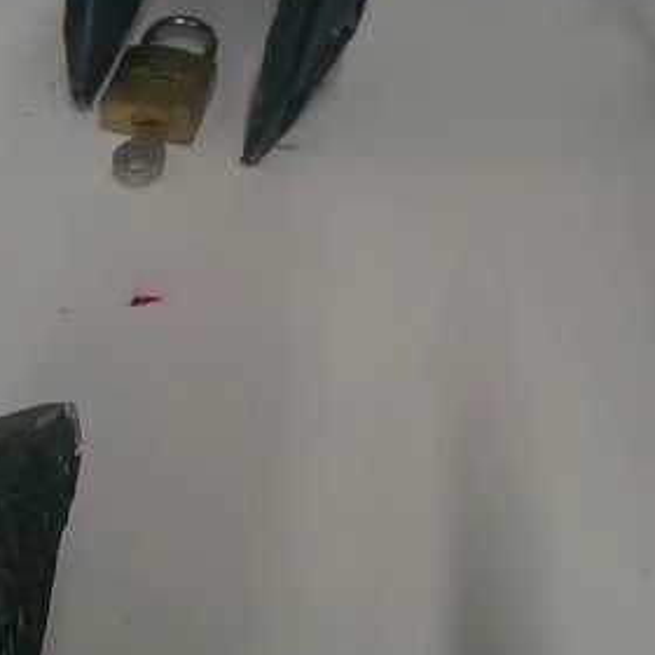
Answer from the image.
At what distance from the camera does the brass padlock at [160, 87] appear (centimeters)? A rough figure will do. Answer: About 22 centimeters
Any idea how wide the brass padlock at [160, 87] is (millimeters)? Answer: About 24 millimeters
